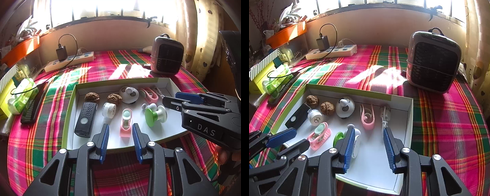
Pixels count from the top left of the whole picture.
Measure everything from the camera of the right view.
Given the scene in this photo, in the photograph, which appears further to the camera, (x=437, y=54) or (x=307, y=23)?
(x=307, y=23)

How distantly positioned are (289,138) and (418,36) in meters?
0.29

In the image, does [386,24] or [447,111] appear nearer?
[447,111]

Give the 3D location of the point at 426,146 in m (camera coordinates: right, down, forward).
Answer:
(0.095, 0.078, 0.143)

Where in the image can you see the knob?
(338,138)

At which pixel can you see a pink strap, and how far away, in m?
(367, 117), 0.176 m

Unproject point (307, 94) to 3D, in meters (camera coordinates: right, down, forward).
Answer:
(-0.156, -0.011, 0.233)

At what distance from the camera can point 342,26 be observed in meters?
0.45

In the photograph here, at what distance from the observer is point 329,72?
0.31 metres

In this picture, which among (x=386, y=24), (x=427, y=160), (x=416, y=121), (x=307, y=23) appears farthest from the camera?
(x=307, y=23)

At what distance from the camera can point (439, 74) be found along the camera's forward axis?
0.592ft

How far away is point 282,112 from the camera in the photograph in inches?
8.38

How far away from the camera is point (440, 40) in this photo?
144mm

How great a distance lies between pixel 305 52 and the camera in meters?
0.53

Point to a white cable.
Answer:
[384, 115]

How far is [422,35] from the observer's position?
15.8 centimetres

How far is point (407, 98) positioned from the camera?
170mm

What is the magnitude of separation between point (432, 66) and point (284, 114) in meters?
0.32

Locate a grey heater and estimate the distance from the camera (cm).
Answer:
[434, 60], 17.1 cm

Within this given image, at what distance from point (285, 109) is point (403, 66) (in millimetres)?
343

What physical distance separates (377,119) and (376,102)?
0.108ft
